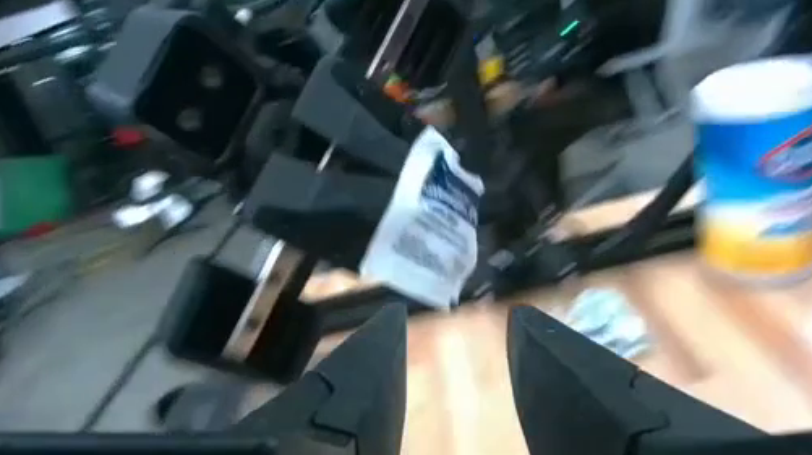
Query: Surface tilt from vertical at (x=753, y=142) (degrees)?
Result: About 0 degrees.
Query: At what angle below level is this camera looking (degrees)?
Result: About 22 degrees.
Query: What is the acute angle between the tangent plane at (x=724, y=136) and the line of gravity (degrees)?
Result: About 2 degrees.
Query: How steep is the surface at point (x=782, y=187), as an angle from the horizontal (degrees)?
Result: About 89 degrees.
